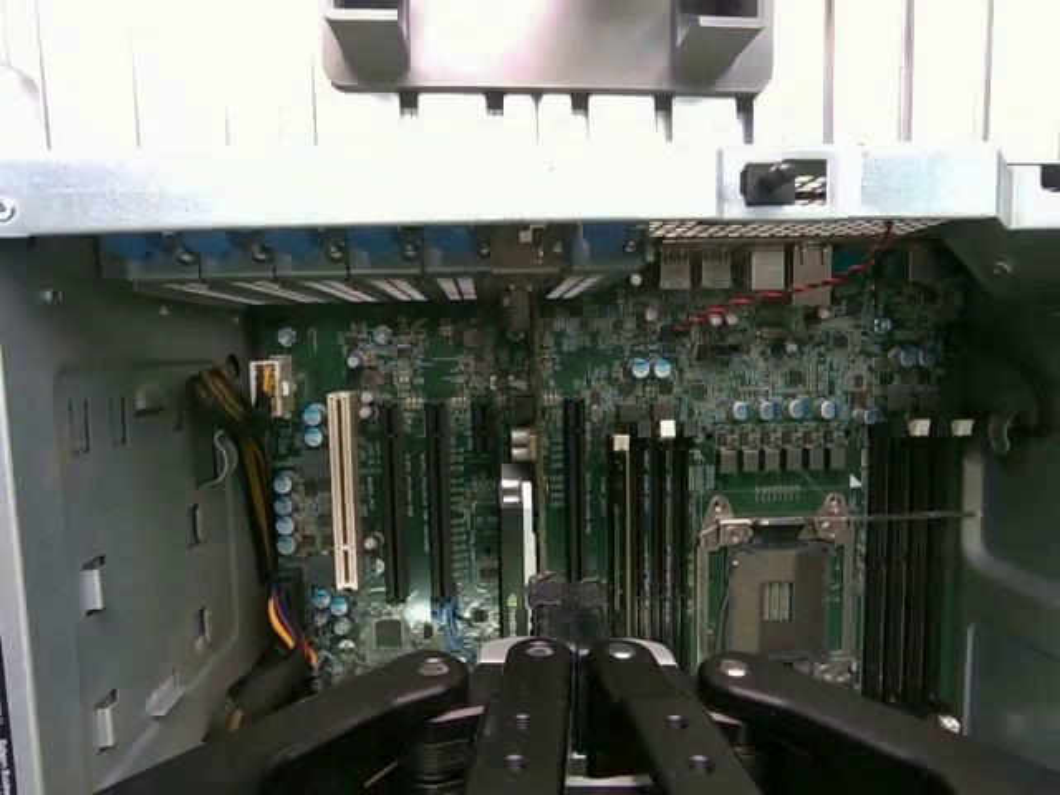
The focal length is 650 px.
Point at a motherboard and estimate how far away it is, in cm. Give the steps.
Pixel: (650, 438)
Edge pixels: (274, 465), (873, 465)
Span in pixels = 873 - 274 = 599 px
True span ≈ 27.7 cm
Distance from the camera = focal length × true span / span in pixels = 650 × 27.7 / 599 = 30.1 cm
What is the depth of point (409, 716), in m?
0.092
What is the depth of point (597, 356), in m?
0.295
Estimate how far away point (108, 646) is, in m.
0.178
